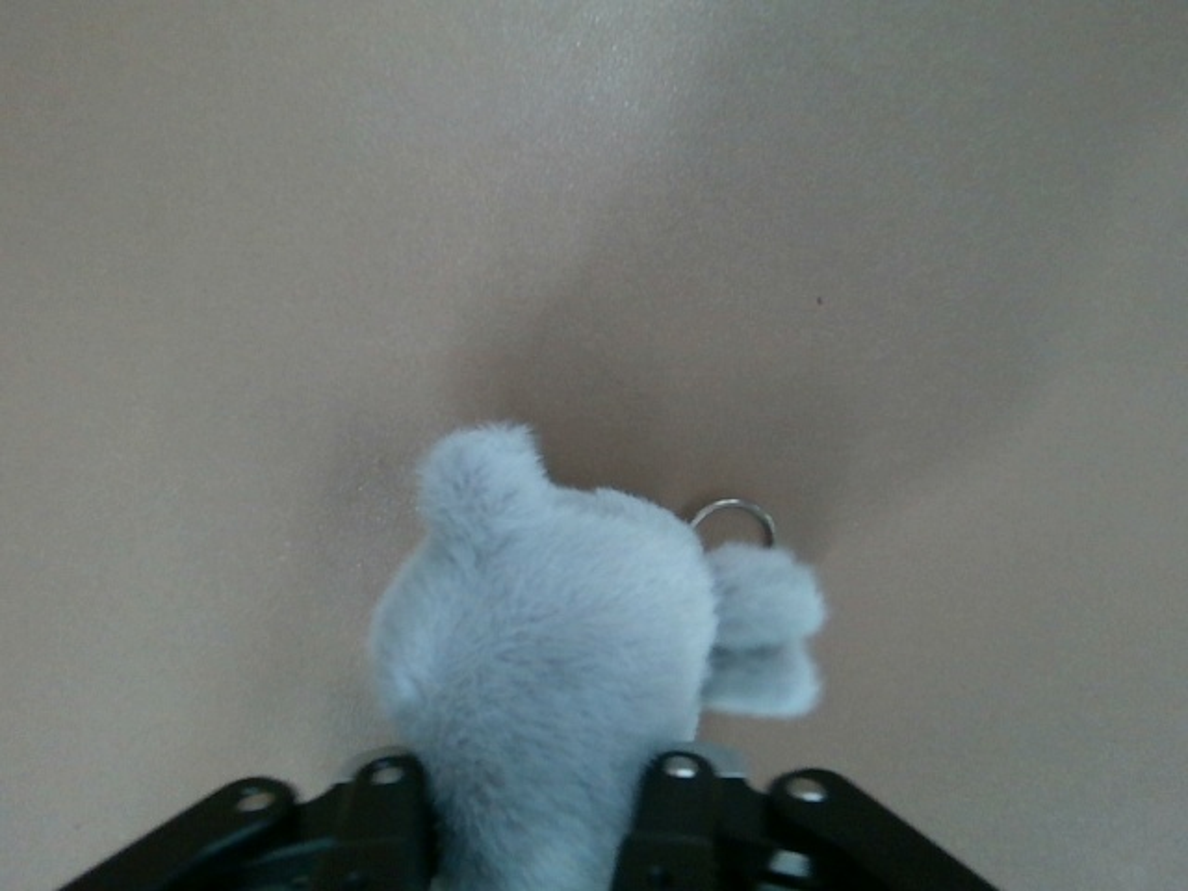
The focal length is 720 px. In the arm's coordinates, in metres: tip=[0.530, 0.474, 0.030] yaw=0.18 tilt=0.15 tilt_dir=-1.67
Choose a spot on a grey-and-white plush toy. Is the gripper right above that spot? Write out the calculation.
Grey-and-white plush toy: at (559, 632)
Spot straight below the gripper: (562, 637)
Offset right in the picture ≈ 0.006 m
Offset up in the picture ≈ 0.038 m
Picture right, in the arm's axes = (cos(yaw), sin(yaw)) = (cos(0.18), sin(0.18)) = (0.984, 0.179)
Picture up, in the arm's axes = (-sin(yaw), cos(yaw)) = (-0.179, 0.984)
Move = offset right · picture right + offset up · picture up = 0.006 · (0.984, 0.179) + 0.038 · (-0.179, 0.984) = (-0.001, 0.038) m
New position = tip + move = (0.530, 0.474) + (-0.001, 0.038) = (0.529, 0.512) m
Length of the move = √((-0.001)² + 0.038²) = 0.038 m
Lined up (within 0.02 m)? 0.038 ≥ 0.02, so no
